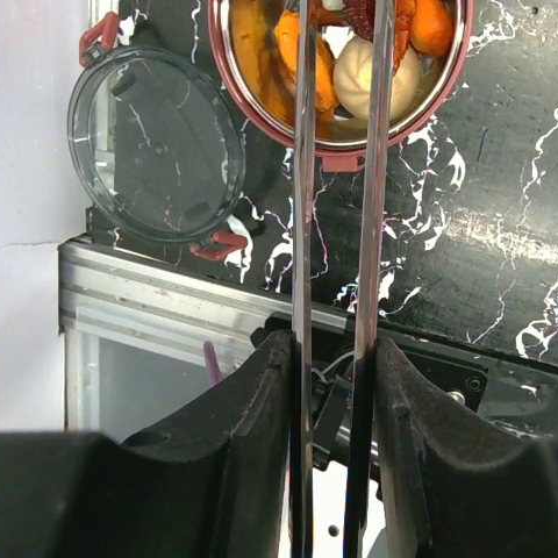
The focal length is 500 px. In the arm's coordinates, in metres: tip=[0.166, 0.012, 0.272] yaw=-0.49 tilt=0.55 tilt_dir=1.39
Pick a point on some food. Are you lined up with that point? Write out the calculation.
Food: at (353, 64)
Spot straight below the gripper: (398, 191)
Gap right in the image ≈ -0.029 m
Gap up in the image ≈ 0.089 m
Image right, in the arm's axes = (cos(yaw), sin(yaw)) = (cos(-0.49), sin(-0.49)) = (0.882, -0.471)
Image up, in the arm's axes = (-sin(yaw), cos(yaw)) = (0.471, 0.882)
Move = gap right * image right + gap up * image up = -0.029 * (0.882, -0.471) + 0.089 * (0.471, 0.882) = (0.016, 0.092) m
Goal = tip + move = (0.166, 0.012) + (0.016, 0.092) = (0.182, 0.104) m
Length of the move = sqrt(0.016^2 + 0.092^2) = 0.093 m
Lined up (within 0.02 m)? 0.093 >= 0.02, so no
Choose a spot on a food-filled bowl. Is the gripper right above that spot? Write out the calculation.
Food-filled bowl: at (251, 23)
Spot straight below the gripper: (398, 191)
Gap right in the image ≈ -0.100 m
Gap up in the image ≈ 0.115 m
Image right, in the arm's axes = (cos(yaw), sin(yaw)) = (cos(-0.49), sin(-0.49)) = (0.882, -0.471)
Image up, in the arm's axes = (-sin(yaw), cos(yaw)) = (0.471, 0.882)
Move = gap right * image right + gap up * image up = -0.100 * (0.882, -0.471) + 0.115 * (0.471, 0.882) = (-0.034, 0.149) m
Goal = tip + move = (0.166, 0.012) + (-0.034, 0.149) = (0.132, 0.161) m
Length of the move = sqrt((-0.034)^2 + 0.149^2) = 0.153 m
Lined up (within 0.02 m)? 0.153 >= 0.02, so no
